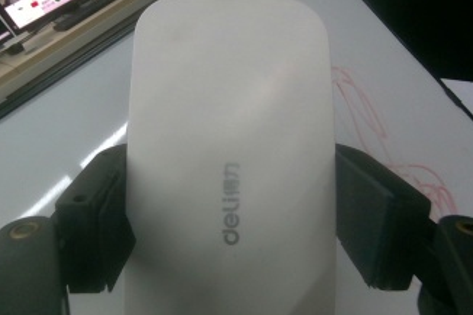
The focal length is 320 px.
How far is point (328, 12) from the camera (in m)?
0.198
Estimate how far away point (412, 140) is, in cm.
19.1
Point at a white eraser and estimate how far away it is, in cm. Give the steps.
Location: (229, 156)
Opposite edges: (128, 157), (332, 157)
Size in the image = 332 - 128 = 204 px
Physical size ≈ 5.9 cm
Depth = focal length × physical size / size in the image = 320 × 5.9 / 204 = 9.3 cm
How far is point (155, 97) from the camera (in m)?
0.094
